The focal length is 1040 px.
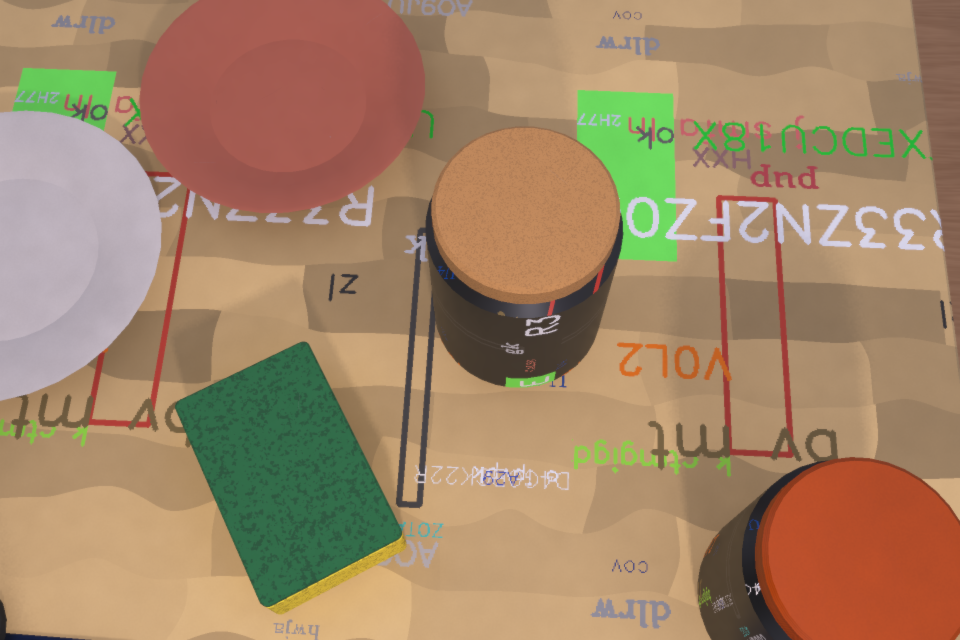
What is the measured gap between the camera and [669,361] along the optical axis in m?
0.551

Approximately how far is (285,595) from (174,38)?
33.2cm

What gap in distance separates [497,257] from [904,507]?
0.190m

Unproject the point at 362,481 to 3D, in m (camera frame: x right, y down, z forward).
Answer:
(-0.055, 0.076, 0.489)

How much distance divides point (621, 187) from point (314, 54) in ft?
0.657

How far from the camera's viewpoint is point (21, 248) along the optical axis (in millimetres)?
573

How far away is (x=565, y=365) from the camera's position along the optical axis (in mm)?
527

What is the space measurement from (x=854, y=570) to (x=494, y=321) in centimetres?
17.8

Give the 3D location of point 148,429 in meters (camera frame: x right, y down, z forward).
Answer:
(-0.172, 0.057, 0.538)

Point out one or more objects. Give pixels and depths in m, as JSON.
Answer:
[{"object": "plate", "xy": [281, 99], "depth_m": 0.608}, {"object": "jar", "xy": [522, 254], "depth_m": 0.439}]

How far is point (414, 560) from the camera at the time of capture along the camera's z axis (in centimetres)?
51.3

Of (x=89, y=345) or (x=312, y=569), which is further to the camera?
(x=89, y=345)

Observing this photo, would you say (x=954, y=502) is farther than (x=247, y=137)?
No

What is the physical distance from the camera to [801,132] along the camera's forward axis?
0.604 metres

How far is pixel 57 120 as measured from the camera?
59.0 cm

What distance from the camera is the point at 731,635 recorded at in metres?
0.456

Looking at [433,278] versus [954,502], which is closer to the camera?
[433,278]

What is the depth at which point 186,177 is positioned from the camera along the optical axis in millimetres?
570
